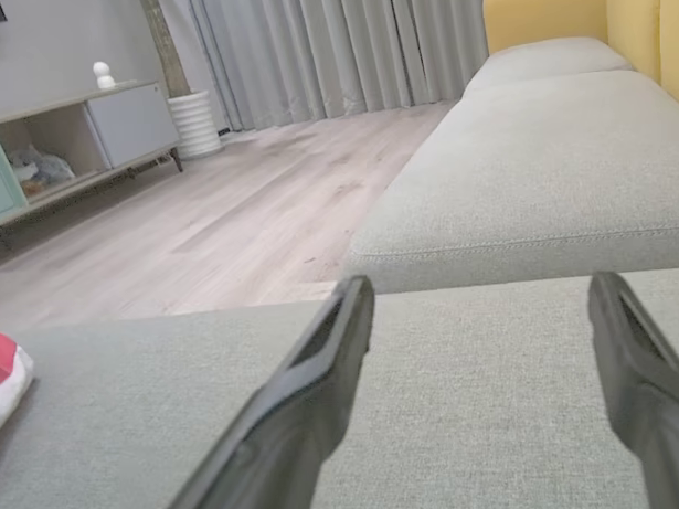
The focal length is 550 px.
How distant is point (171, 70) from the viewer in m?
3.358

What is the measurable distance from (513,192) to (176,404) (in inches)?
17.89

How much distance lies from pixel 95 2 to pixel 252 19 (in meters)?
0.950

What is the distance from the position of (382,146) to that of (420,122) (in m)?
0.501

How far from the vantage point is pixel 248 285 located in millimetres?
1541

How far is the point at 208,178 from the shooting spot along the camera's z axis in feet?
9.456

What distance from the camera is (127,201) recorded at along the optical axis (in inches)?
111.77

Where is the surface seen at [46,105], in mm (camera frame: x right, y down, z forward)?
(-1167, -611, 2533)

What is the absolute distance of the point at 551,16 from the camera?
2.477m

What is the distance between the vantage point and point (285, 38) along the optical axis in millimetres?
3778

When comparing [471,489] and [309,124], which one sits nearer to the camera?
[471,489]

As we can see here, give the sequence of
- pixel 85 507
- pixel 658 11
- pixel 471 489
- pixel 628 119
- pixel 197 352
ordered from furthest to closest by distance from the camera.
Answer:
pixel 658 11
pixel 628 119
pixel 197 352
pixel 85 507
pixel 471 489

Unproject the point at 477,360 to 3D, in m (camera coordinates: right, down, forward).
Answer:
(0.086, 0.067, 0.336)

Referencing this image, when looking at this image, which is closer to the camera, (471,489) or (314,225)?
(471,489)

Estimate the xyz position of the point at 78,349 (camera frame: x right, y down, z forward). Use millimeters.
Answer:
(-222, 83, 542)

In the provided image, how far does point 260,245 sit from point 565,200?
4.262 ft

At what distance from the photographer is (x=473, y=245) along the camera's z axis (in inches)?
24.50

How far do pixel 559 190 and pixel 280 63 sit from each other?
11.504ft

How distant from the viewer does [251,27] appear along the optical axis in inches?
150.47

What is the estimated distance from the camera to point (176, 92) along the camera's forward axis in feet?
11.133

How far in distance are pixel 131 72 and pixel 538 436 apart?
353.3 centimetres

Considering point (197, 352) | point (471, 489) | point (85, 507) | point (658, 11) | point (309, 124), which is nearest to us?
point (471, 489)

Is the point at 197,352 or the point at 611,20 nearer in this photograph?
the point at 197,352
